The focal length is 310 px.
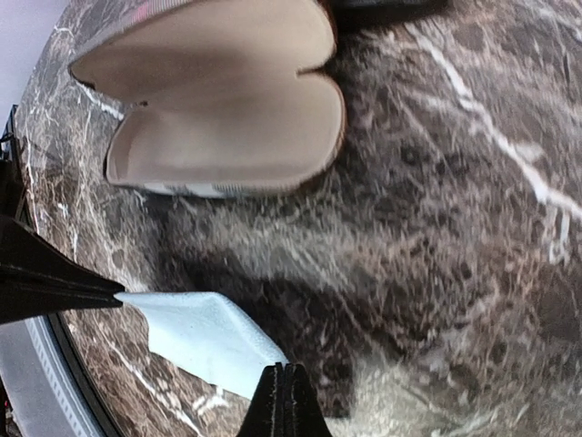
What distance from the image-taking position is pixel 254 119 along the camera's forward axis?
150 mm

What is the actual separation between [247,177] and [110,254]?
0.143 metres

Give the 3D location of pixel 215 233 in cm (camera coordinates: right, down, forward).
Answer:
(-3.6, 0.8, 16.8)

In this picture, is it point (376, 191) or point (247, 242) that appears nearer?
point (376, 191)

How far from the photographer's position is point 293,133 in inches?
5.31

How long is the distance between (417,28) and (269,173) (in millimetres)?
103

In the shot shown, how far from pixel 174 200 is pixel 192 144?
3.7 cm

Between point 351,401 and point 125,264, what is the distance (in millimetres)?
173

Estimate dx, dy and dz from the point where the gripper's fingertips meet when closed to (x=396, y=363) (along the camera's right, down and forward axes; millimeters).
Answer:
(49, 11, 26)

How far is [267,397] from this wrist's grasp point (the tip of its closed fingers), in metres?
0.022

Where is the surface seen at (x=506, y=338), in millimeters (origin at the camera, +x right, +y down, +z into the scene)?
(92, 49, 99)

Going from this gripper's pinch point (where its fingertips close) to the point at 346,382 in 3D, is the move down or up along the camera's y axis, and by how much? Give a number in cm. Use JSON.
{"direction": "down", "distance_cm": 2.4}

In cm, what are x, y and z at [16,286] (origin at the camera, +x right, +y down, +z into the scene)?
(-11.8, 3.0, 10.1)

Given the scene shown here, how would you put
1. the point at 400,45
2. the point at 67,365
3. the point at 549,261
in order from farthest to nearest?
the point at 67,365 → the point at 400,45 → the point at 549,261

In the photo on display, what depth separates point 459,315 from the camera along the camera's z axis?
0.360ft

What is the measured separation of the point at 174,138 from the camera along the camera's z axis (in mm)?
180

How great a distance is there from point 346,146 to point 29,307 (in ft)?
0.538

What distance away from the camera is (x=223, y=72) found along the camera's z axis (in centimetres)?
14.5

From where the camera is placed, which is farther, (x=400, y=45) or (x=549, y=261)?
(x=400, y=45)

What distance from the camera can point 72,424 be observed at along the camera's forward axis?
252 millimetres

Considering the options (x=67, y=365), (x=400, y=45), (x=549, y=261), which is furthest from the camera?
(x=67, y=365)

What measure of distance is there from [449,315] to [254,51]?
0.141 metres

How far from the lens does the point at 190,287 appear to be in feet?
0.571

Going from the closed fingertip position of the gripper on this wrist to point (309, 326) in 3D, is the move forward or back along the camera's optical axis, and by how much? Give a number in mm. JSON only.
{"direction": "forward", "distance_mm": 46}

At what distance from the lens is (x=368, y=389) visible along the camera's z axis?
124mm

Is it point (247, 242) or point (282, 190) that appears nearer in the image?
point (282, 190)

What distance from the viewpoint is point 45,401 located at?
0.954 feet
